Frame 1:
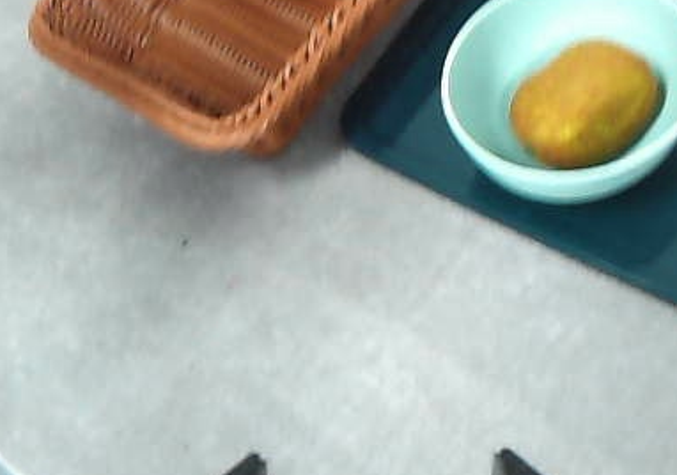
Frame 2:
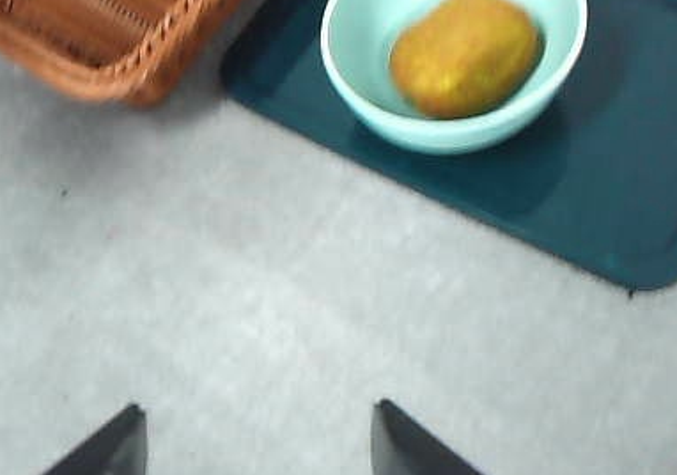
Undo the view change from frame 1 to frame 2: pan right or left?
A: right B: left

B

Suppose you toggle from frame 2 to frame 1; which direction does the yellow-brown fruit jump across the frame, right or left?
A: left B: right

B

